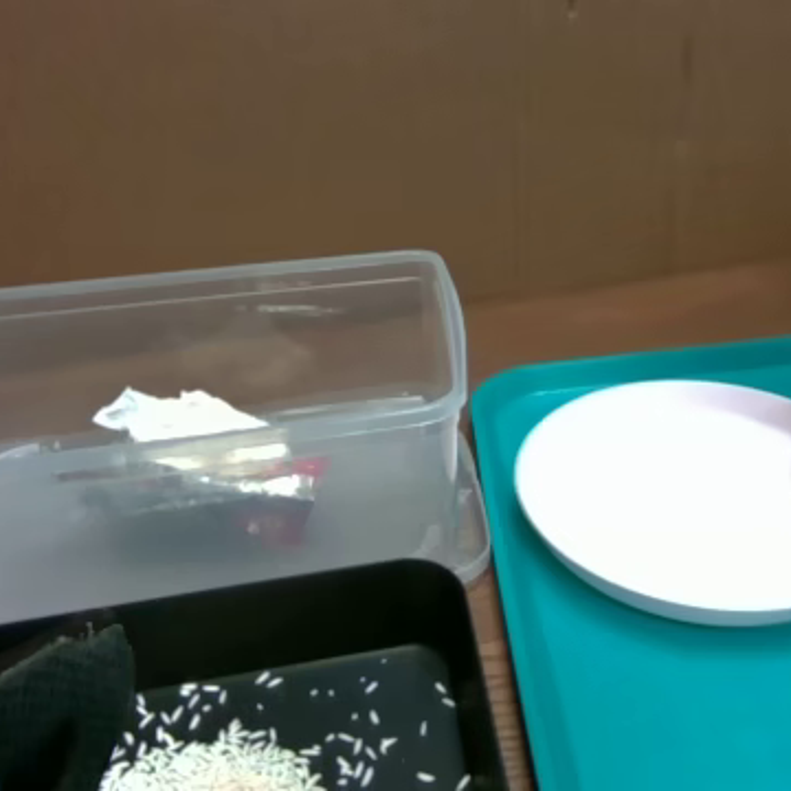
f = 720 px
Q1. The plate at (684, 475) — how far ahead of the fingertips along the approach axis?
A1. 25.7 centimeters

Q2. left or right of the gripper, the plate?
A2. right

